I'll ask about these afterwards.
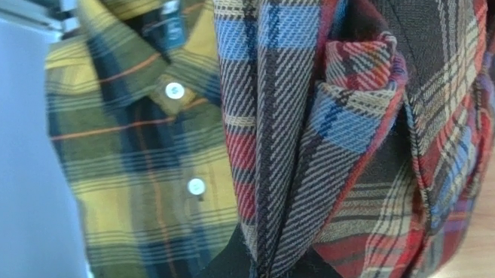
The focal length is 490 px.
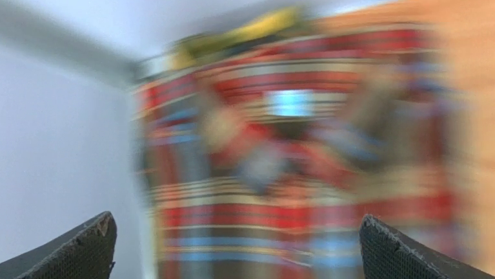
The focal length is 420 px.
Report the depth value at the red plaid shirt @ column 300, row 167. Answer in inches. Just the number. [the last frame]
15.1
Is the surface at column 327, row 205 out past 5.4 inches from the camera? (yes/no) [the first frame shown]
No.
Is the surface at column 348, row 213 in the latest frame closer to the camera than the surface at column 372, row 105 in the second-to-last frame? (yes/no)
No.
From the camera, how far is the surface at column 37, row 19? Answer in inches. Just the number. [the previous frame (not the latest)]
19.1
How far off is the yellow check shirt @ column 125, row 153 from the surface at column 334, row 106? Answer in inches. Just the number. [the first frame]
12.9
